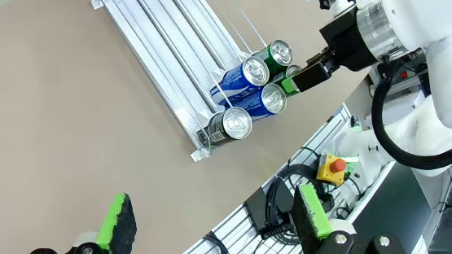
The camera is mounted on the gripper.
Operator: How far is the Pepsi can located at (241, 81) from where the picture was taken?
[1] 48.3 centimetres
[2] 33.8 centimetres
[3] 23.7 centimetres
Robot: 1
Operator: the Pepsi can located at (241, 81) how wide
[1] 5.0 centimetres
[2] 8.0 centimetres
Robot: 1
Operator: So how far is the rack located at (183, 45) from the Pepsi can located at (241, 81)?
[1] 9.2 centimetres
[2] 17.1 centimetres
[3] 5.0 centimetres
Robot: 2
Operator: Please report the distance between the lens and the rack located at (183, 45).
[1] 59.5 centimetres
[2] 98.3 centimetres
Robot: 1
